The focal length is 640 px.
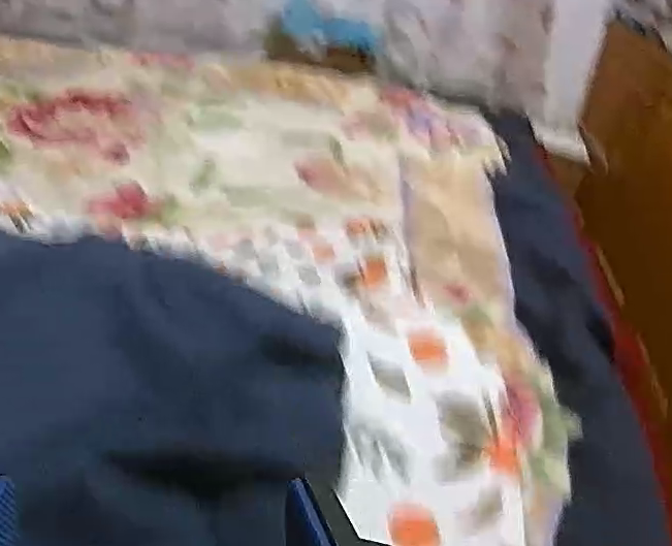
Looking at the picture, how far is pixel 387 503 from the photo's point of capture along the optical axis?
258 mm

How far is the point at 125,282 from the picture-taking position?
30.6 cm

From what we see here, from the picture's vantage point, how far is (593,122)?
198.4cm

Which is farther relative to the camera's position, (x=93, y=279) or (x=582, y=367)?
(x=582, y=367)

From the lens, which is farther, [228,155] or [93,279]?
[228,155]

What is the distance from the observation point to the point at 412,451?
283 millimetres

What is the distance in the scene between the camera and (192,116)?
110.5 centimetres

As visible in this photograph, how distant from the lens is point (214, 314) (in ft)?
0.963

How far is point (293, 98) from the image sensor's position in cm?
123.7

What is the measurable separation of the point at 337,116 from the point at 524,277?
0.495 meters

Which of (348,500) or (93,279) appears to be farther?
(93,279)

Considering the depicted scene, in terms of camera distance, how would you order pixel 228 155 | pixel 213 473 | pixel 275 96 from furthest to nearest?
1. pixel 275 96
2. pixel 228 155
3. pixel 213 473

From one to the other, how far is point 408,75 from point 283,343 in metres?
1.841

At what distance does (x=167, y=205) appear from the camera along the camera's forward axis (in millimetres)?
857

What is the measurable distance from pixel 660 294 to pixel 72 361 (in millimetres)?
1560

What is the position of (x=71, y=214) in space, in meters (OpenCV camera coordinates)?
(-0.343, -0.082, 0.788)

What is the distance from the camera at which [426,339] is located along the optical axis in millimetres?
345

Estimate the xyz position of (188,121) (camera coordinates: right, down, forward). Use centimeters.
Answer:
(-25.1, -27.0, 108.8)

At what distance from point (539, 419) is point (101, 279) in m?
0.568

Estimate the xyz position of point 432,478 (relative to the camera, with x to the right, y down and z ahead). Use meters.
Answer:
(0.046, 0.089, 0.274)

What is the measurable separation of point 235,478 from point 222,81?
3.719 feet

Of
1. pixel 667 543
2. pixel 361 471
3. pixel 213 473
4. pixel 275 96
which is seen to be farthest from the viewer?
pixel 275 96

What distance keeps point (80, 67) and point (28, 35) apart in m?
0.888
